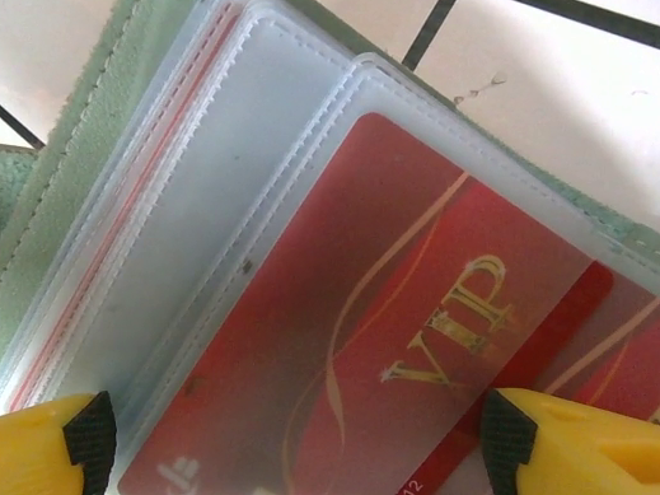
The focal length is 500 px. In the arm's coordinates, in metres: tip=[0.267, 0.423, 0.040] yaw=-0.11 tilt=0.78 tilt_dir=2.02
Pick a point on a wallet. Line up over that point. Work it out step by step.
Wallet: at (265, 243)
Where the gripper would land: (296, 418)
Offset right in the picture ≈ 0.004 m
Offset up in the picture ≈ 0.030 m
Picture right, in the arm's axes = (cos(yaw), sin(yaw)) = (cos(-0.11), sin(-0.11)) = (0.994, -0.110)
Picture up, in the arm's axes = (-sin(yaw), cos(yaw)) = (0.110, 0.994)
Move = offset right * picture right + offset up * picture up = 0.004 * (0.994, -0.110) + 0.030 * (0.110, 0.994) = (0.007, 0.029) m
Goal = tip + move = (0.267, 0.423) + (0.007, 0.029) = (0.274, 0.452) m
Length of the move = sqrt(0.007^2 + 0.029^2) = 0.030 m
Lined up before moving (within 0.02 m)? 0.030 >= 0.02, so no
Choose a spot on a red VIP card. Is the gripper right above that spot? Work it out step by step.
Red VIP card: at (403, 285)
Where the gripper would land: (296, 418)
Offset right in the picture ≈ 0.023 m
Offset up in the picture ≈ 0.023 m
Picture right, in the arm's axes = (cos(yaw), sin(yaw)) = (cos(-0.11), sin(-0.11)) = (0.994, -0.110)
Picture up, in the arm's axes = (-sin(yaw), cos(yaw)) = (0.110, 0.994)
Move = offset right * picture right + offset up * picture up = 0.023 * (0.994, -0.110) + 0.023 * (0.110, 0.994) = (0.025, 0.020) m
Goal = tip + move = (0.267, 0.423) + (0.025, 0.020) = (0.292, 0.443) m
Length of the move = sqrt(0.025^2 + 0.020^2) = 0.032 m
Lined up (within 0.02 m)? 0.032 >= 0.02, so no
